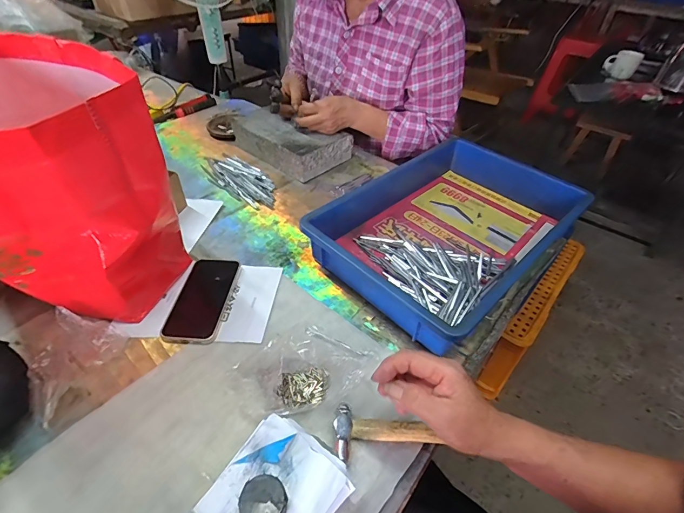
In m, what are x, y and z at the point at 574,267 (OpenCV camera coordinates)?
(0.610, 0.028, 0.966)

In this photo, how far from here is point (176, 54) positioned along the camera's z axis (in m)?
1.75

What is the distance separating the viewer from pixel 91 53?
0.43m

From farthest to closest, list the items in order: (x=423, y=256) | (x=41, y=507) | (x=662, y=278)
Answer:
(x=662, y=278), (x=423, y=256), (x=41, y=507)

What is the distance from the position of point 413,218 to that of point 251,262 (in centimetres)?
29.6

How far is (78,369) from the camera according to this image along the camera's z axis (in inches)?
17.37

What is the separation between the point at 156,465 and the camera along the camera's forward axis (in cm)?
37.9

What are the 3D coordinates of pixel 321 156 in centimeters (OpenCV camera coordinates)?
(-4.2, -20.6, 76.0)

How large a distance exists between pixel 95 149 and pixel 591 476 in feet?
1.71

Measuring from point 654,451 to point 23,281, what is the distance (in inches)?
49.02

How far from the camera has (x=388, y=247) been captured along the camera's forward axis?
1.987ft

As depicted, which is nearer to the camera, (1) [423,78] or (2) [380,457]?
(2) [380,457]

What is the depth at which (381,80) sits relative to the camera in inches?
30.13

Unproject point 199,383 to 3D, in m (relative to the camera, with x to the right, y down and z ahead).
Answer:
(-0.170, 0.151, 0.438)

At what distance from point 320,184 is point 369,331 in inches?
14.18

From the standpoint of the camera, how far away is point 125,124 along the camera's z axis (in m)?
0.38

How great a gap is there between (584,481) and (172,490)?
0.37 meters

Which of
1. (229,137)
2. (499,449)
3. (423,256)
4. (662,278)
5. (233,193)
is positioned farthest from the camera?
(662,278)

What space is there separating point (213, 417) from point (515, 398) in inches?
32.87

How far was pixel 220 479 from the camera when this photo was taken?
337mm

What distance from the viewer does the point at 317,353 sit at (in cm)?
44.8

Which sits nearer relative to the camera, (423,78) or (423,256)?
(423,256)

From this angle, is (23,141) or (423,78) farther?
(423,78)
